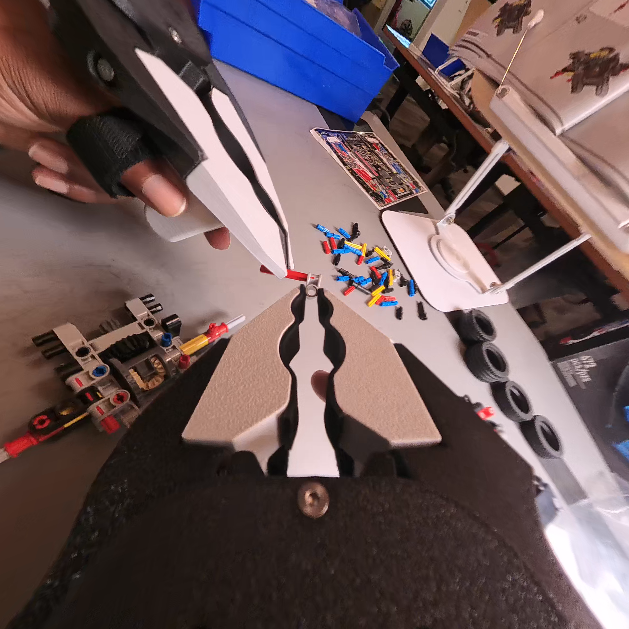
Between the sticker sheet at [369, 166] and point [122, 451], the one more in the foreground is point [122, 451].
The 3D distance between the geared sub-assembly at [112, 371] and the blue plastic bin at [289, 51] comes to 477 millimeters.
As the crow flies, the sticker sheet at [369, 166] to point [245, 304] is 362 millimeters.
